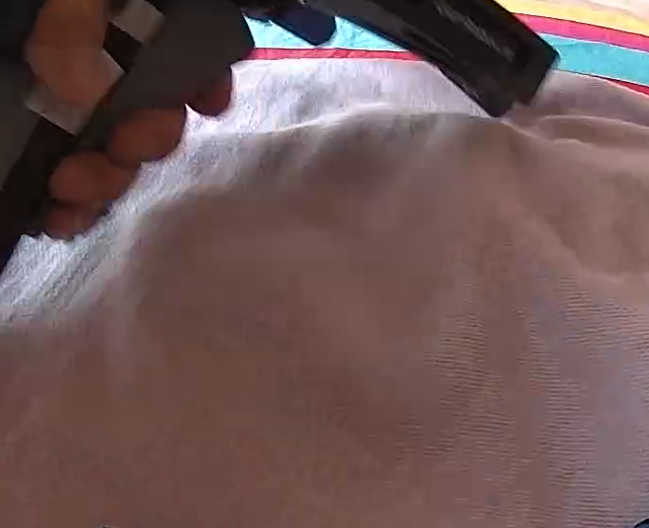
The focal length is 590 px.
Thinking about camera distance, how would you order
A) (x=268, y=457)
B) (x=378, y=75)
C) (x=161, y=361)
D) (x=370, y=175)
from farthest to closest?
1. (x=378, y=75)
2. (x=370, y=175)
3. (x=161, y=361)
4. (x=268, y=457)

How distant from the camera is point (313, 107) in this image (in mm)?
261

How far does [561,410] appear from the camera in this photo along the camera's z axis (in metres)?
0.12

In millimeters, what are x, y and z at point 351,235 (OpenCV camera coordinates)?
(7, -8, 164)

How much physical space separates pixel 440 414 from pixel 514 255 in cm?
4.8

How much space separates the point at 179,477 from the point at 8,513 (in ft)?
0.15

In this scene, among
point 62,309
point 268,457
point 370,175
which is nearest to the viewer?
point 268,457

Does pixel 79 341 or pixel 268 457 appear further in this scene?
pixel 79 341

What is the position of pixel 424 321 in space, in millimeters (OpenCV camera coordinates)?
(23, 13, 137)

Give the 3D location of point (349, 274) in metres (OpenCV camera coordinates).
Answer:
(0.006, 0.003, 0.153)

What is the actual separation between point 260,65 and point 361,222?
170 mm

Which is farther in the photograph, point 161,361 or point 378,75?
point 378,75

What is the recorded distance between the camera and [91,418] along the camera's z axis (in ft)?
0.43

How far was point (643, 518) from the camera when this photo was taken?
0.317ft

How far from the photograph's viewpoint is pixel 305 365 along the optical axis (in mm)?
134

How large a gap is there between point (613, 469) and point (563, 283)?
0.05 m

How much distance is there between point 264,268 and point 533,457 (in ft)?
0.28

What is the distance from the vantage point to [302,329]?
141 millimetres

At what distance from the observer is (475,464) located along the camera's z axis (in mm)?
112

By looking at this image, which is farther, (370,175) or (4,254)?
(370,175)

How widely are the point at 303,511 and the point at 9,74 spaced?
12.2cm

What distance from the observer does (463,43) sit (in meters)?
0.16

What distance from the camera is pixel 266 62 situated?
0.30 metres
